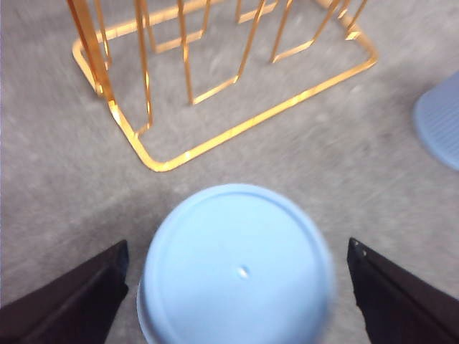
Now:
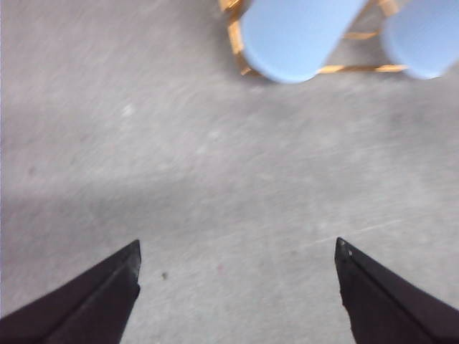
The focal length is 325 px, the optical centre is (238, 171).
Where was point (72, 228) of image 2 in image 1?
out of view
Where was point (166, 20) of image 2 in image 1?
[19, 143]
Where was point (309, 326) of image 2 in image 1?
out of view
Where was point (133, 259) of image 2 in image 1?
on the gripper
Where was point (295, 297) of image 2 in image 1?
out of view
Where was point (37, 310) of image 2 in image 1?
on the gripper
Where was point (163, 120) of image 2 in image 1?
hidden
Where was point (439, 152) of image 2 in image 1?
out of view
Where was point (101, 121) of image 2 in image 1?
out of view
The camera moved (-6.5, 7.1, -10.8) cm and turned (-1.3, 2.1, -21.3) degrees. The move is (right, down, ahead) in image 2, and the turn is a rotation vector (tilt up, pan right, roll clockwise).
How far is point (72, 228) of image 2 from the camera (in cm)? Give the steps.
In image 1: out of view, so can't triangulate
Depth ≈ 23.9 cm
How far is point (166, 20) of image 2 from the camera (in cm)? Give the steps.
In image 1: (19, 143)
Lens distortion: small
Corrected for the turn = (19, 143) rotated by (1.3, -2.1, 21.3) degrees = (28, 53)
Parallax in x = 28 − 166 = -138 px
Pixels from centre = 28 − 238 = -210 px
Depth = (focal length × move right − pixels from centre × move ahead) / parallax = (325 × (-6.5) − (-210) × (-10.8)) / (-138) = (-2112.5 − 2268) / (-138) = -4380.5 / (-138) = 31.7 cm
